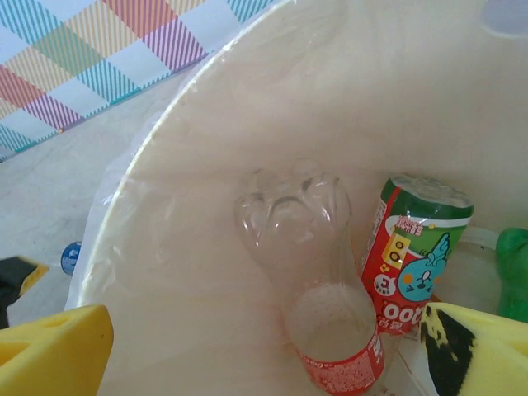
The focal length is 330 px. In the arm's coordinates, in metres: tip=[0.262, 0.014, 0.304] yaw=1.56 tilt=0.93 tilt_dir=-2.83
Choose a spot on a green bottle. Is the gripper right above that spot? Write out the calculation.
Green bottle: pixel (516, 272)
Going straight down, the gripper lands at: (352, 330)
Offset right in the picture ≈ 0.107 m
Offset up in the picture ≈ 0.034 m
Picture right, in the arm's axes = (cos(yaw), sin(yaw)) = (cos(1.56), sin(1.56)) = (0.011, 1.000)
Picture up, in the arm's axes = (-sin(yaw), cos(yaw)) = (-1.000, 0.011)
Move = offset right · picture right + offset up · picture up = 0.107 · (0.011, 1.000) + 0.034 · (-1.000, 0.011) = (-0.033, 0.107) m
Goal = tip + move = (0.262, 0.014) + (-0.033, 0.107) = (0.229, 0.121) m
Distance to move = √((-0.033)² + 0.107²) = 0.112 m
Lined up (within 0.02 m)? 0.112 ≥ 0.02, so no
